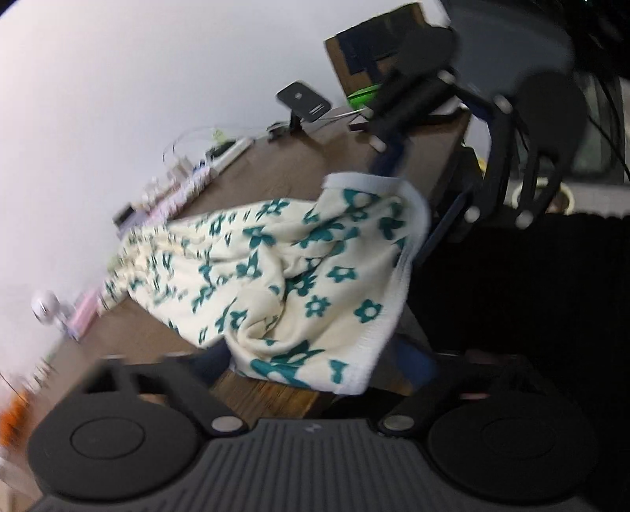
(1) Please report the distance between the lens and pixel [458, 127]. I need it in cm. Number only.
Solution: 24.3
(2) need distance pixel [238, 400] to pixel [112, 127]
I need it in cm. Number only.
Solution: 80.4
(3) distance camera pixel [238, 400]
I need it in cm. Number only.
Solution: 12.9
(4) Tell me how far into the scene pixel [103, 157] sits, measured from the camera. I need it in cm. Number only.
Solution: 58.3
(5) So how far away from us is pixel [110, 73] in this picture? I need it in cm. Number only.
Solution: 53.0
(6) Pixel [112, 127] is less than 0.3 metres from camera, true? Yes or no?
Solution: no
